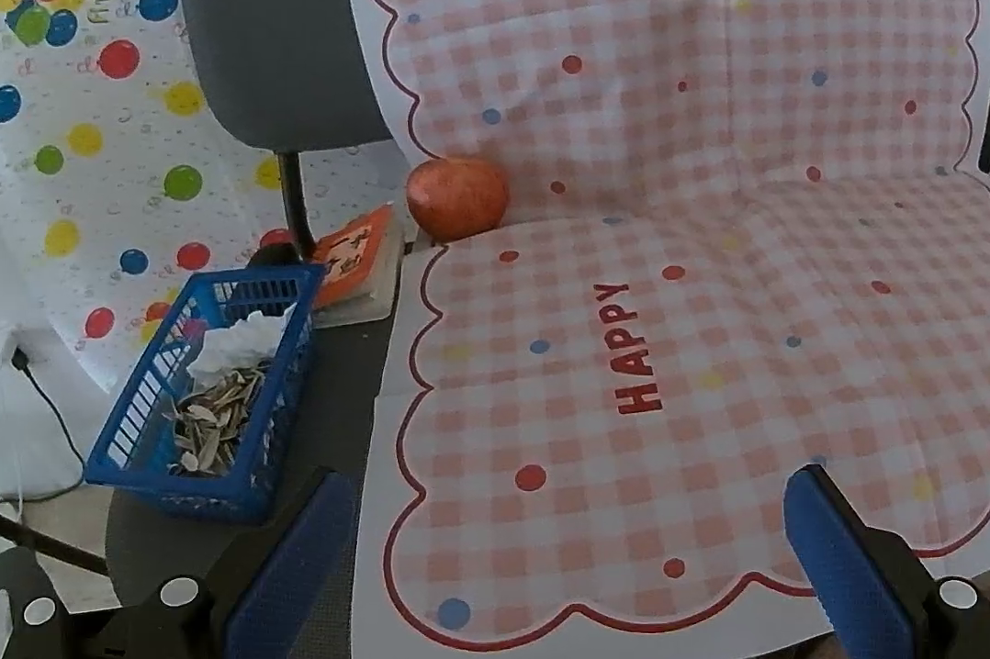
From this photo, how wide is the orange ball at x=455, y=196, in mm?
roughly 80 mm

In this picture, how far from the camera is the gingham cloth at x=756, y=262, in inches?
I'd estimate 15.1 in.

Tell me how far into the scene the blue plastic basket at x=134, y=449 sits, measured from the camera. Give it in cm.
24.0 cm.

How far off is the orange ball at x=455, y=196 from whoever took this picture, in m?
That's 0.425 m.

